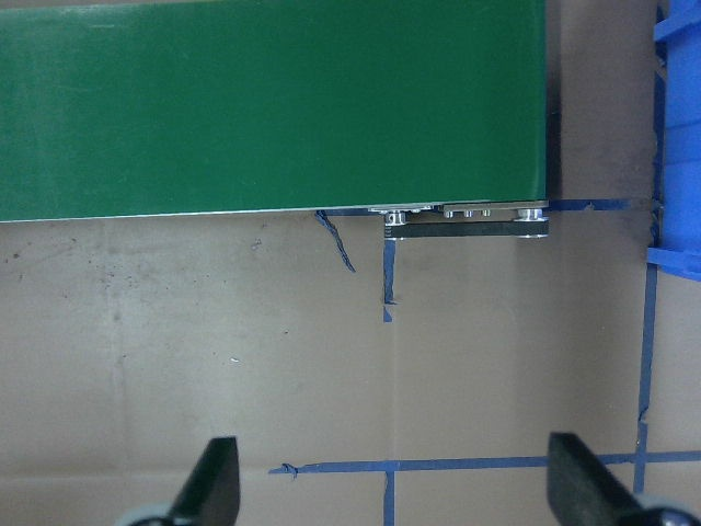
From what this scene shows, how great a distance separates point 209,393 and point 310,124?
10.25 inches

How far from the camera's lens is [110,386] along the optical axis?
0.464 m

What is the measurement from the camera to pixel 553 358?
1.534 ft

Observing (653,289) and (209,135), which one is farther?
(653,289)

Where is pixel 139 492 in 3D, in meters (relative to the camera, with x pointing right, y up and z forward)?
(-0.200, -0.215, 0.476)

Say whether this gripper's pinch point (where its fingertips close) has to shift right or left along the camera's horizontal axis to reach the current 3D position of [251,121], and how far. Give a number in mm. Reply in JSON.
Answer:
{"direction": "left", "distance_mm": 86}

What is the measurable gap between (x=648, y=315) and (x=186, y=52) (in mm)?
449

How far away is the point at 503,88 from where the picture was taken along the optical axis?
37.2 cm

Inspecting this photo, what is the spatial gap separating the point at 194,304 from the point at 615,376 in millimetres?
390

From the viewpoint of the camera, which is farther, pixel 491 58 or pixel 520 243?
pixel 520 243

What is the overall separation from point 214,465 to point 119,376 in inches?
15.08

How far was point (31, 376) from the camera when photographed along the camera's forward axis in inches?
18.17

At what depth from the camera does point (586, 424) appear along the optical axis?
18.71 inches

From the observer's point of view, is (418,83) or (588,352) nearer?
(418,83)

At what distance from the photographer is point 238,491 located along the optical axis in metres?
0.148

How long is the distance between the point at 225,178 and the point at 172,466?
0.280 meters

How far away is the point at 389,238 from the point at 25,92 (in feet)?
0.949

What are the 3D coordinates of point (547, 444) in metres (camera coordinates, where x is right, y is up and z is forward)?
(0.182, -0.170, 0.477)

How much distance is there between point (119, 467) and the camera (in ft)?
1.553

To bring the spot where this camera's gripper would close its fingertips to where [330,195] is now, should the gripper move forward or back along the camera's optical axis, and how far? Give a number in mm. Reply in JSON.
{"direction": "forward", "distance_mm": 217}

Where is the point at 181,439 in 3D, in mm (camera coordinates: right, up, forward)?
(-159, -164, 471)

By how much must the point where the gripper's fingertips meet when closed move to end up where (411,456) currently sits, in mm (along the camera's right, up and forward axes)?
(43, -123, 316)

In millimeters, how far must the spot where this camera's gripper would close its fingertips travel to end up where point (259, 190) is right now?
256

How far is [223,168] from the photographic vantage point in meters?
0.374

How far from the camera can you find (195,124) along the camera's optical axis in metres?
0.371
